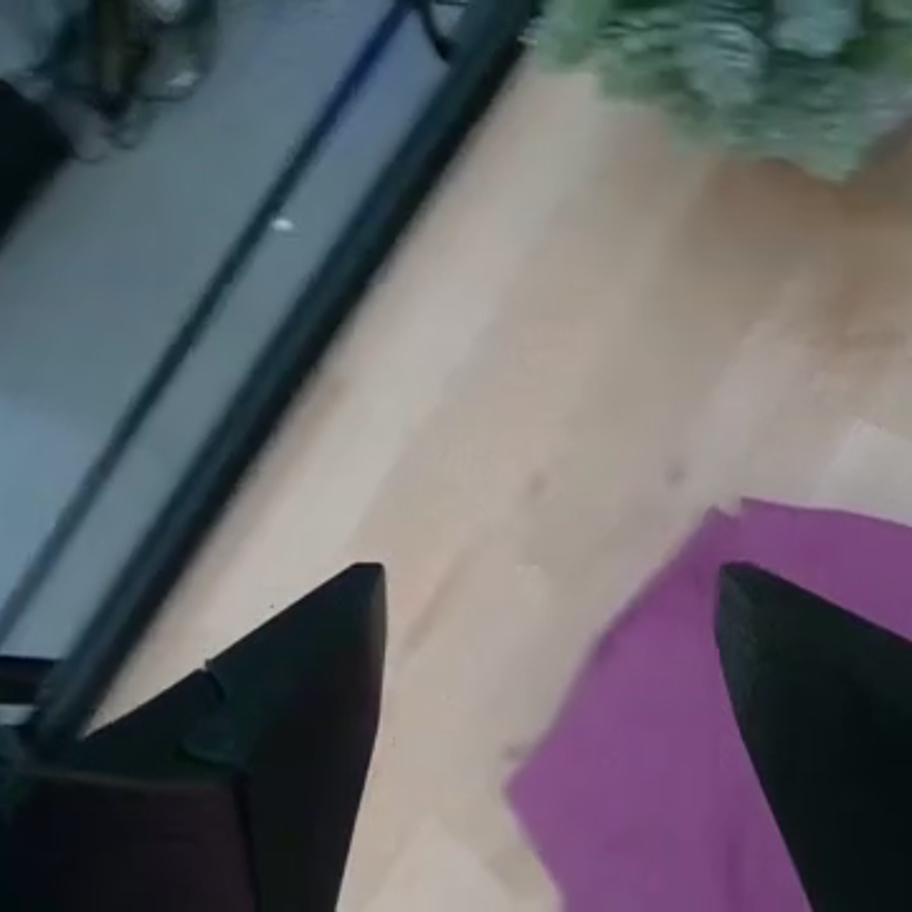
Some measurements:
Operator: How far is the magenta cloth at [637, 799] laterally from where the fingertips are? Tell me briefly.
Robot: Roughly 3.3cm to the right.
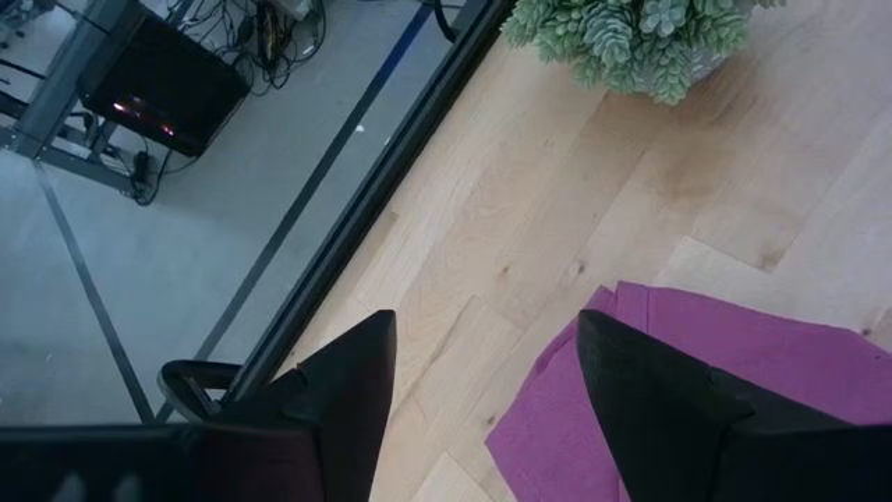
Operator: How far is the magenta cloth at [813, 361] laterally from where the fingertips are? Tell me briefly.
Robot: Roughly 14.3cm to the right.
